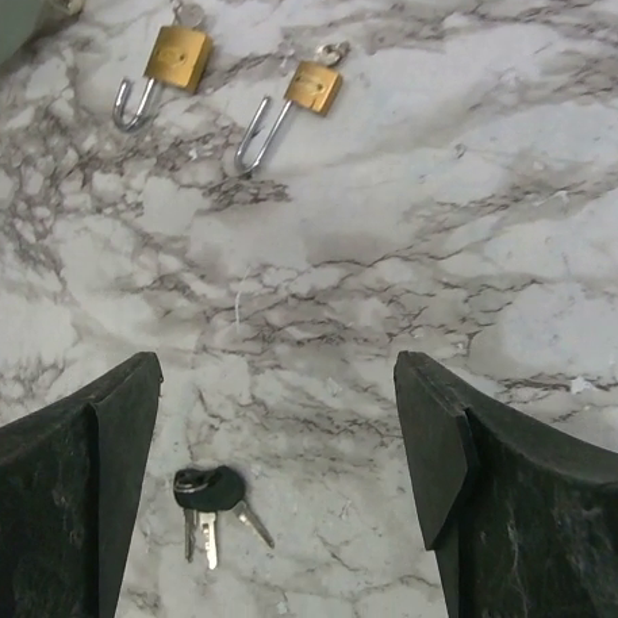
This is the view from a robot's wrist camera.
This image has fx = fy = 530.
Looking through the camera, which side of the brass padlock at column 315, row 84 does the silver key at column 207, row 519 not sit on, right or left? Right.
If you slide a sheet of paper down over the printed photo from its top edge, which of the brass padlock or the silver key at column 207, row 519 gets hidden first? The brass padlock.
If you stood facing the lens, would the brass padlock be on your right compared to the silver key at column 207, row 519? No.
